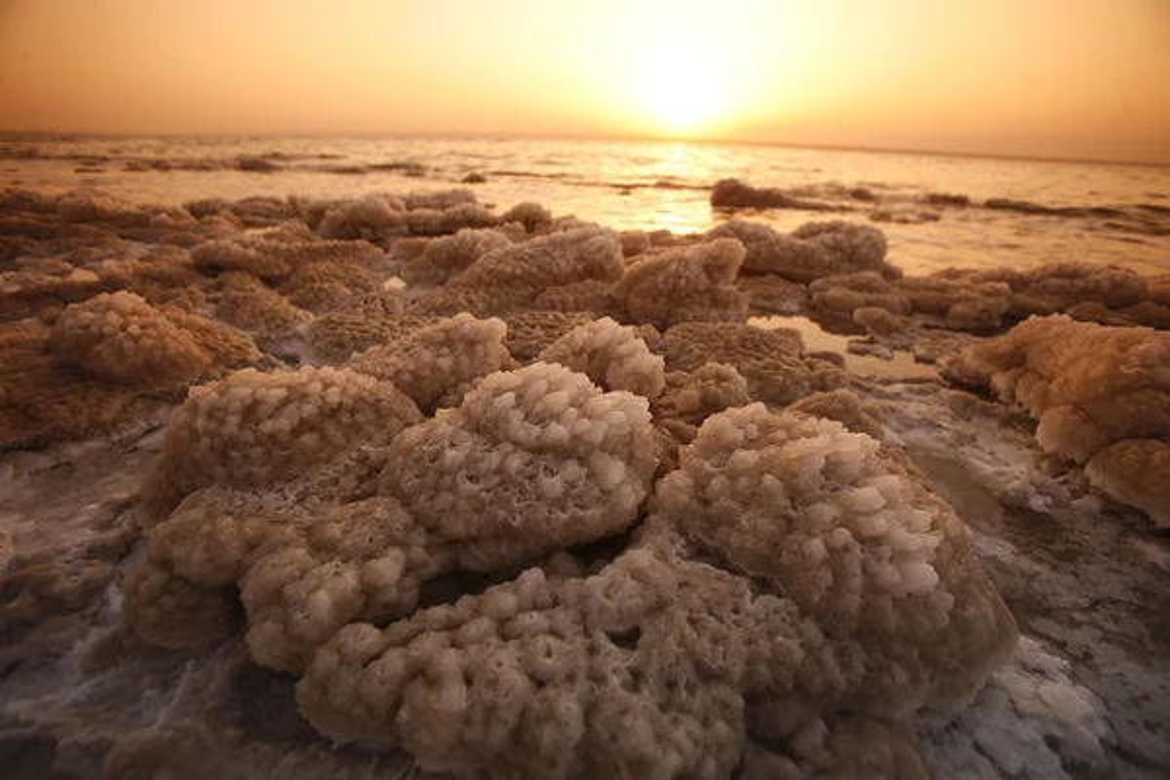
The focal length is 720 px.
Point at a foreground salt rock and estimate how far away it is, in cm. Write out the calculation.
Pixel: (371, 500)
Endpoints: (129, 574), (648, 433)
Span in the image = √((648 − 129)² + (574 − 433)²) = 538 px
True span ≈ 46.4 cm
Distance from the camera = focal length × true span / span in the image = 720 × 46.4 / 538 = 62.1 cm
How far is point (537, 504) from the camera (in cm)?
60.5
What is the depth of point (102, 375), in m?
0.997
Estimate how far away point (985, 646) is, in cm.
56.2
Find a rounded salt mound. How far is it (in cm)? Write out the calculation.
Pixel: (270, 429)
Endpoints: (147, 474), (400, 392)
Span in the image = √((400 − 147)² + (474 − 392)²) = 266 px
True span ≈ 26.2 cm
Distance from the camera = focal length × true span / span in the image = 720 × 26.2 / 266 = 70.9 cm
